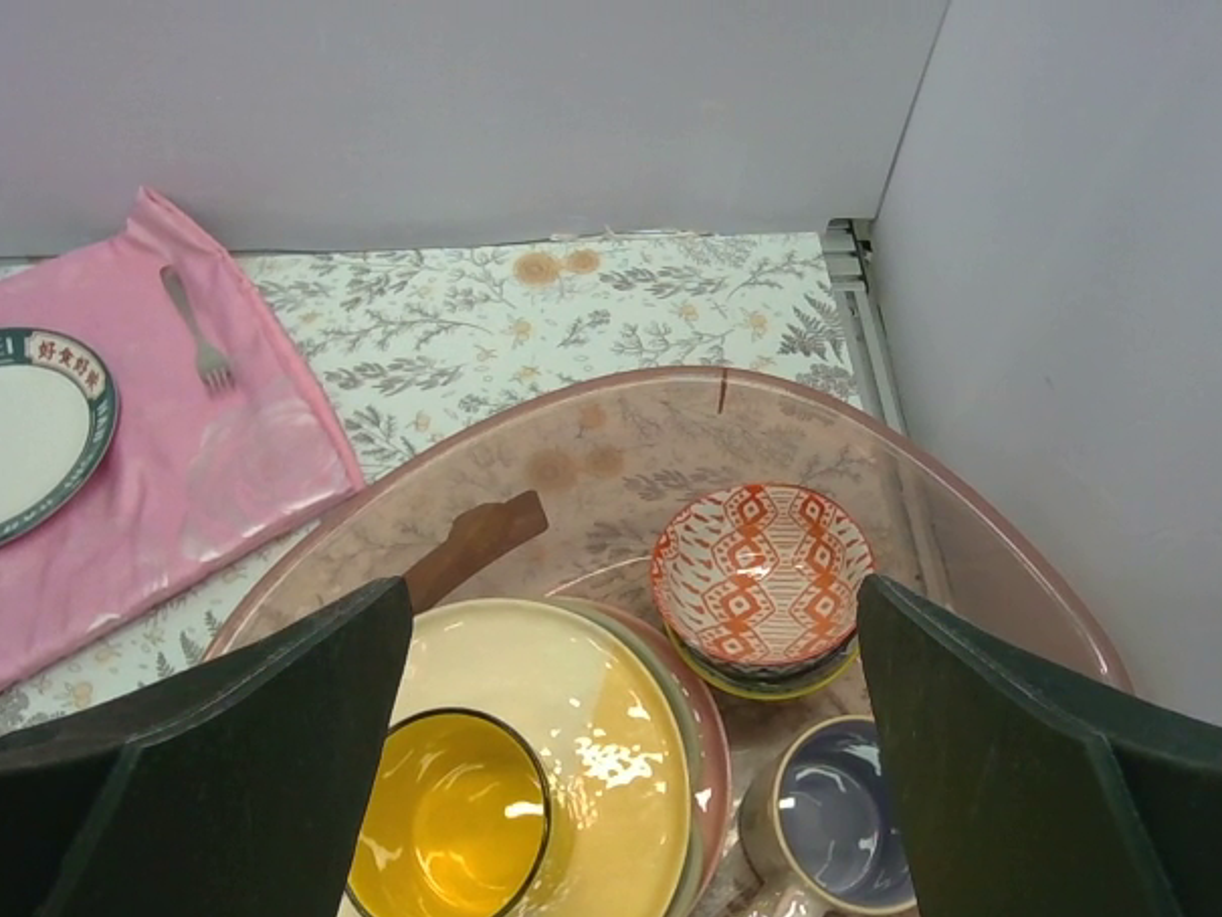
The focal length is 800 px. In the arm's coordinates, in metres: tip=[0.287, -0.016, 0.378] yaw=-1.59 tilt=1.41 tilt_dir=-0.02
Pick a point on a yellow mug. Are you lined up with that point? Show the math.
Yellow mug: at (457, 827)
Spot straight below the gripper: (628, 823)
Gap right in the picture ≈ -0.080 m
Gap up in the picture ≈ -0.005 m
Picture right, in the arm's axes = (cos(yaw), sin(yaw)) = (cos(-1.59), sin(-1.59)) = (-0.019, -1.000)
Picture up, in the arm's axes = (-sin(yaw), cos(yaw)) = (1.000, -0.019)
Move = gap right × picture right + gap up × picture up = -0.080 × (-0.019, -1.000) + (-0.005) × (1.000, -0.019) = (-0.003, 0.080) m
New position = tip + move = (0.287, -0.016) + (-0.003, 0.080) = (0.284, 0.064) m
Distance to move = √((-0.003)² + 0.080²) = 0.080 m
Lined up (within 0.02 m)? 0.080 ≥ 0.02, so no
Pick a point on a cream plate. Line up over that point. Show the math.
Cream plate: at (532, 665)
Spot straight below the gripper: (628, 823)
Gap right in the picture ≈ -0.053 m
Gap up in the picture ≈ 0.079 m
Picture right, in the arm's axes = (cos(yaw), sin(yaw)) = (cos(-1.59), sin(-1.59)) = (-0.019, -1.000)
Picture up, in the arm's axes = (-sin(yaw), cos(yaw)) = (1.000, -0.019)
Move = gap right × picture right + gap up × picture up = -0.053 × (-0.019, -1.000) + 0.079 × (1.000, -0.019) = (0.080, 0.051) m
New position = tip + move = (0.287, -0.016) + (0.080, 0.051) = (0.367, 0.035) m
Distance to move = √(0.080² + 0.051²) = 0.095 m
Lined up before the move (within 0.02 m)? 0.095 ≥ 0.02, so no
